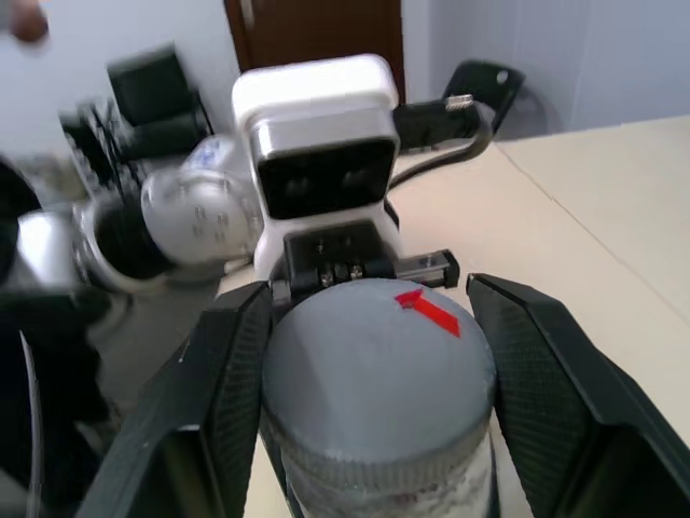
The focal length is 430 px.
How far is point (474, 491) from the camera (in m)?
0.085
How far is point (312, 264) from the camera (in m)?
0.152
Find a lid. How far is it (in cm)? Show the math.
Position in the image: (376, 357)
Edges: (263, 385), (493, 385)
Size in the image = 493 - 263 = 230 px
Physical size ~ 4.4 cm
Depth = focal length * physical size / size in the image = 430 * 4.4 / 230 = 8.2 cm
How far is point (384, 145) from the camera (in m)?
0.126
